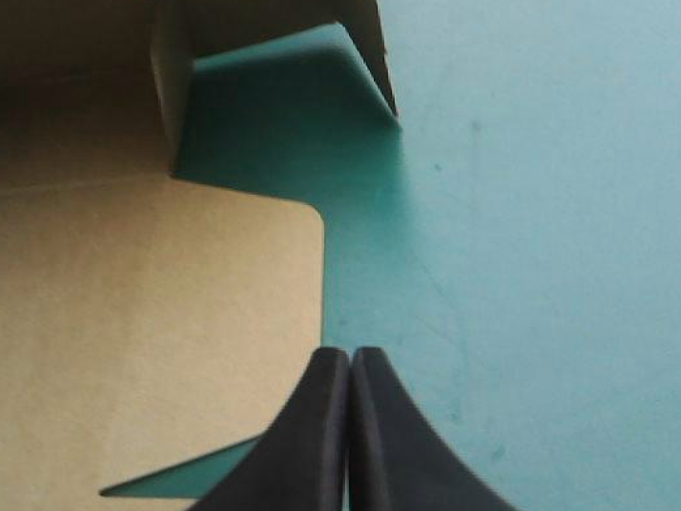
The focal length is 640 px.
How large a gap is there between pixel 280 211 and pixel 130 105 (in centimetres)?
14.5

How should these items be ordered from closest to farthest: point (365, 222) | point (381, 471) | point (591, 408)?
point (381, 471) < point (591, 408) < point (365, 222)

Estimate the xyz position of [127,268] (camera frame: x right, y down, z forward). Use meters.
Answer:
(-0.117, 0.007, 0.356)

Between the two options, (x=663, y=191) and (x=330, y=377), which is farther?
(x=663, y=191)

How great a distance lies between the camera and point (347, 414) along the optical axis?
3.92 inches

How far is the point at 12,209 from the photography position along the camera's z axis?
391mm

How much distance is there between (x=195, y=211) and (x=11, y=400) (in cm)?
13.3

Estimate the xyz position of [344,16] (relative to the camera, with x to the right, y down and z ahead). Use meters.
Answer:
(0.002, -0.142, 0.379)

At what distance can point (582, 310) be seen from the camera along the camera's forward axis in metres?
0.308

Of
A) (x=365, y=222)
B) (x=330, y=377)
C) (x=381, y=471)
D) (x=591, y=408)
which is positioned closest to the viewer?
(x=381, y=471)

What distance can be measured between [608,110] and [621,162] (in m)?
0.039

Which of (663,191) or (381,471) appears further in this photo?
(663,191)

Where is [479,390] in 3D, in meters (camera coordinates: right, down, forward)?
(0.062, 0.060, 0.295)

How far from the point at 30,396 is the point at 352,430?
271mm

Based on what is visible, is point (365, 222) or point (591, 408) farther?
point (365, 222)

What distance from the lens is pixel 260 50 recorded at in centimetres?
44.4

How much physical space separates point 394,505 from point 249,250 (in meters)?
0.287

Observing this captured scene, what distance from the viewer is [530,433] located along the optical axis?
0.282 meters

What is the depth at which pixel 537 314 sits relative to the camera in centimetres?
31.1

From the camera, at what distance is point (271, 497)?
7.4 cm

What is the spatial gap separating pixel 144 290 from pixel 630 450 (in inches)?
9.61

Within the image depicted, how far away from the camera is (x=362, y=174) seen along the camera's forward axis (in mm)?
373

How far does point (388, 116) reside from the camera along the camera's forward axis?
394mm
